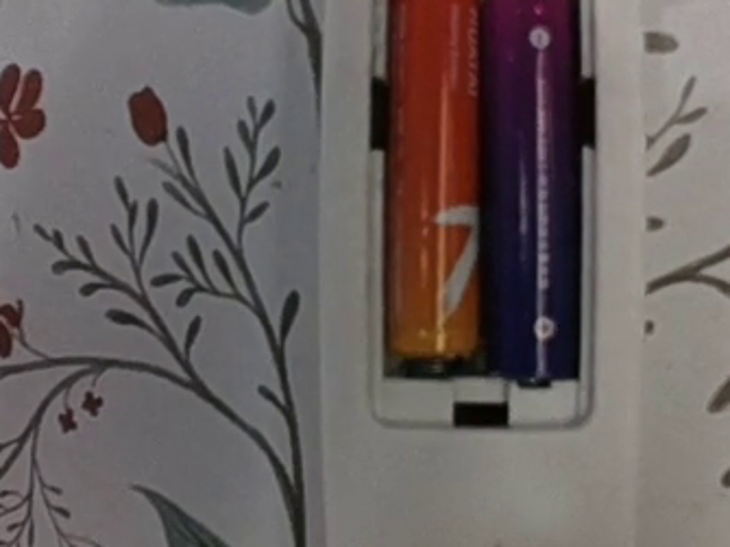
- Does the surface at x=64, y=164 fall at a range of less than 0.25 metres from the camera?
- Yes
- Camera-to-surface at x=556, y=64 range? I need it in meters. Tell me briefly.
- Depth: 0.074 metres.
- Distance between the surface at x=64, y=164 and the surface at x=722, y=284 please
I need it in meters. Tell me briefly.
- Straight line: 0.102 metres.
- Taking depth into account, what's the distance between the surface at x=556, y=64 and the surface at x=423, y=317? I need it in meters. Tell me briefly.
- About 0.030 metres, straight-line.
- Work out how far the surface at x=31, y=441 is from the camera's viewpoint. I need it in meters. Tell me briefly.
- 0.120 metres from the camera.
